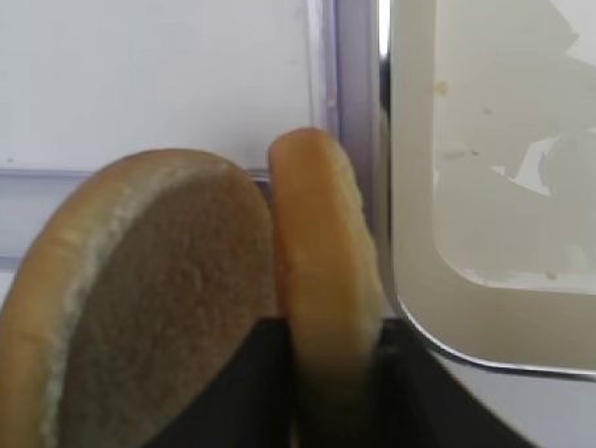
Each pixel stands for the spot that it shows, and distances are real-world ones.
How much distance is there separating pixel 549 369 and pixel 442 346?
1.04 inches

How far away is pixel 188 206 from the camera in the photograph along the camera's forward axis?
0.138 m

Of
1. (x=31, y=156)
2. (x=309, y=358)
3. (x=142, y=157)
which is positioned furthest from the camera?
(x=31, y=156)

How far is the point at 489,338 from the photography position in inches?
6.59

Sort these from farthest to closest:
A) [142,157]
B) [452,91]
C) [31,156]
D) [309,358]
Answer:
[31,156]
[452,91]
[142,157]
[309,358]

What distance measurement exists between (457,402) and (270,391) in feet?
0.086

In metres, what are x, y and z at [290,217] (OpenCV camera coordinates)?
(-0.001, -0.001, 0.117)

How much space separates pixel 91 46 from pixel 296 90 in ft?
0.190

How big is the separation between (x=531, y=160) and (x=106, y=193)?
0.104 m

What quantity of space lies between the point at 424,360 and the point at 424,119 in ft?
0.271

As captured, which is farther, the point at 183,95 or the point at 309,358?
the point at 183,95

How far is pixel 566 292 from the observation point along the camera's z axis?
0.175 metres

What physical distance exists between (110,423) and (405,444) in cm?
6.4

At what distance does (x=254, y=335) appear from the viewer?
10.9 cm

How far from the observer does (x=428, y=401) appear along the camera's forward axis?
3.36 inches

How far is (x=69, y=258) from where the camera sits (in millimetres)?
114

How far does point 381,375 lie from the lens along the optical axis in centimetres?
10.2

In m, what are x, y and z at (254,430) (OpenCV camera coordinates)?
(-0.005, 0.026, 0.081)

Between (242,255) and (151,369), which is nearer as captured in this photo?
(151,369)

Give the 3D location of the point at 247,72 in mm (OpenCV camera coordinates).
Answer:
(-13, -40, 172)

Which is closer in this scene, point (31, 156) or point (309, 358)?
point (309, 358)

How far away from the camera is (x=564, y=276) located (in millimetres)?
174

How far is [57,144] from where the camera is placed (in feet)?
0.644
